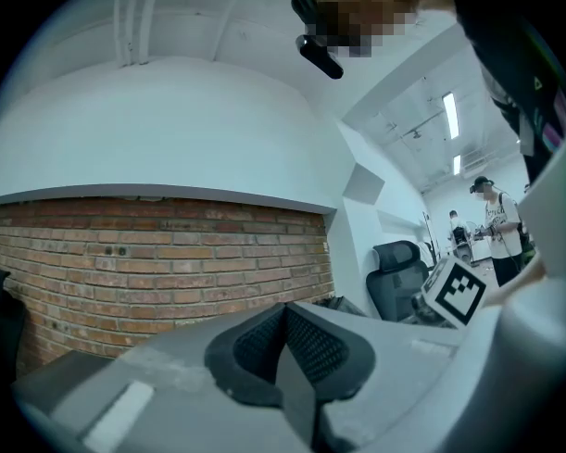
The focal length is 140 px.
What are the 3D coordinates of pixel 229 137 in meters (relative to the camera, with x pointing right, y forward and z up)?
(-0.255, 0.580, 0.427)

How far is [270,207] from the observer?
2.420 ft

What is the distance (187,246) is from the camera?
49.0 centimetres

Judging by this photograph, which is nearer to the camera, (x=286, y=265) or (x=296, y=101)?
(x=286, y=265)

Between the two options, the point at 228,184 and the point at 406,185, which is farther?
the point at 406,185

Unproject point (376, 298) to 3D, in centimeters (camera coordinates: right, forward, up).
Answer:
(46.5, 57.0, -35.6)

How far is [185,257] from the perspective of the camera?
475 mm

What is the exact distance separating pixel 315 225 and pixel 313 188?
233 mm

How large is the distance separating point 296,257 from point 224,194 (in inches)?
18.34

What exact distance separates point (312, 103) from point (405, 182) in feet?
8.421

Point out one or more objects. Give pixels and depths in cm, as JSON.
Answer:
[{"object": "shared brick wall", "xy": [167, 260], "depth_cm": 43.5}]

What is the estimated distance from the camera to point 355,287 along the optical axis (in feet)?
2.180

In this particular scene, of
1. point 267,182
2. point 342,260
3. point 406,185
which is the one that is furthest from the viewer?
point 406,185

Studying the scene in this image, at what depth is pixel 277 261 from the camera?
0.661 meters

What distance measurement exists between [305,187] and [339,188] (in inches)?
9.16

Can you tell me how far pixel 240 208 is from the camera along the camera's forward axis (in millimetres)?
650

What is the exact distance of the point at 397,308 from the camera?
21.26 inches

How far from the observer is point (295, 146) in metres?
0.795
